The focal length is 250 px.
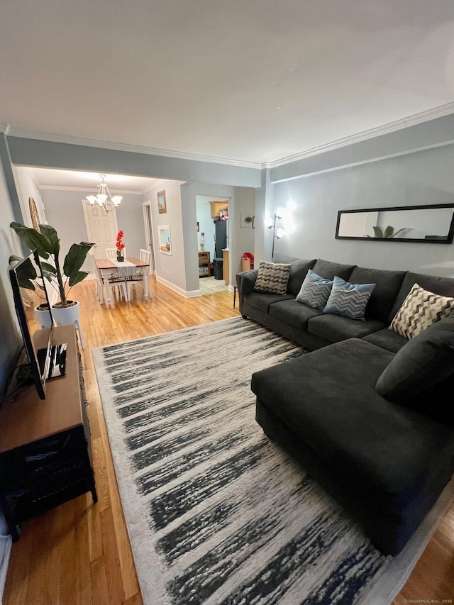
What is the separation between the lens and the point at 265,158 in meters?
3.84

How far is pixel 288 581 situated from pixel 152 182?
6.39 m

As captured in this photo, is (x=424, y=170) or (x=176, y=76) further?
(x=424, y=170)

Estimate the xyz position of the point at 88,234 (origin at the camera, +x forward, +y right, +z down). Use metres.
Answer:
(6.82, -3.78, -1.86)

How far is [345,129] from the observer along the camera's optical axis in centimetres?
274

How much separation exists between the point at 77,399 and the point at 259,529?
1.16 m

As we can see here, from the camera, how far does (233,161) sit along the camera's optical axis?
12.9ft

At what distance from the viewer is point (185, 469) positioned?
156cm

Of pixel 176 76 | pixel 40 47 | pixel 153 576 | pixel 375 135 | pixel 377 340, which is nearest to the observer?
pixel 153 576

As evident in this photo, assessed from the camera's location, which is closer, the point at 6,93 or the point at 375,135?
the point at 6,93

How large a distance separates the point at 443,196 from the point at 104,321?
4610 millimetres

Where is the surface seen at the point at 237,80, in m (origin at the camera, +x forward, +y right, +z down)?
(1.80, 0.07, -1.60)

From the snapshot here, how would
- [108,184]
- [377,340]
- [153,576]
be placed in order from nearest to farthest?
[153,576] < [377,340] < [108,184]

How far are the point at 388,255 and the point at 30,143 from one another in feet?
13.9

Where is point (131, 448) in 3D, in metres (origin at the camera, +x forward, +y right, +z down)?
(1.72, -0.66, 1.00)

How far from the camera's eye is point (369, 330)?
2.46 meters

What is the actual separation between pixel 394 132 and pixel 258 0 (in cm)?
220

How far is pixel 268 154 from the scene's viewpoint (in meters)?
3.62

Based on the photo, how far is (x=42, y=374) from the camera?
1.53 metres

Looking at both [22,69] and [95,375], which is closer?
[22,69]

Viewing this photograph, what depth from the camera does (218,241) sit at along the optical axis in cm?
780

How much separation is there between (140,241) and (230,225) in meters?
3.47

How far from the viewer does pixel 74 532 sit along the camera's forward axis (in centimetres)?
125
